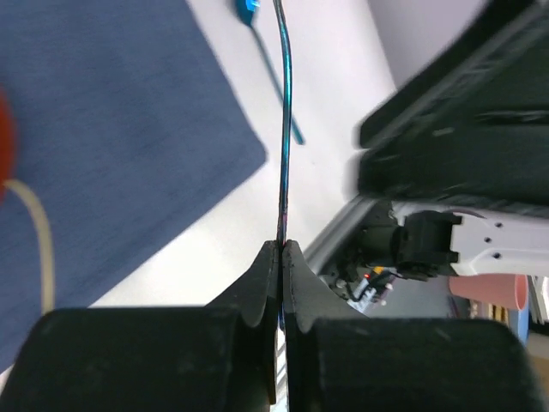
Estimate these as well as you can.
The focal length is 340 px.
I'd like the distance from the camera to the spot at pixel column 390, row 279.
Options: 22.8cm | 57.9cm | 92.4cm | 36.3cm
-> 57.9cm
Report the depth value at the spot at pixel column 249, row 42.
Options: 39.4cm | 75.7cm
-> 39.4cm
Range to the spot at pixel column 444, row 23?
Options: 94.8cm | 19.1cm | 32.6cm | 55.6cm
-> 55.6cm
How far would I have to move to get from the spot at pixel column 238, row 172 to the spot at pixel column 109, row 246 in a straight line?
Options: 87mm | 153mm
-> 153mm
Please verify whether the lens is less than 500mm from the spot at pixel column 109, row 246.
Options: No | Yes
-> Yes
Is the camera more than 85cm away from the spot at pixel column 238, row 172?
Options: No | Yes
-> No
